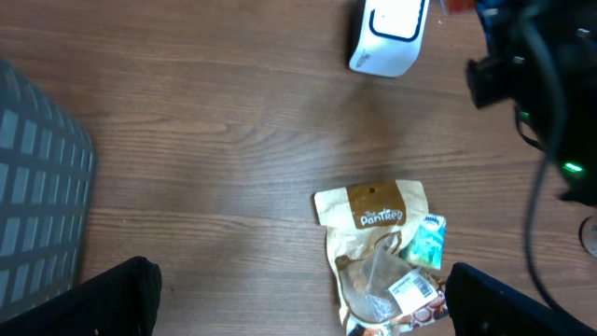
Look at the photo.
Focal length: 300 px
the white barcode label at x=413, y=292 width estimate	47 mm
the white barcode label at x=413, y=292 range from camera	367 mm
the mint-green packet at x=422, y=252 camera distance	413 mm
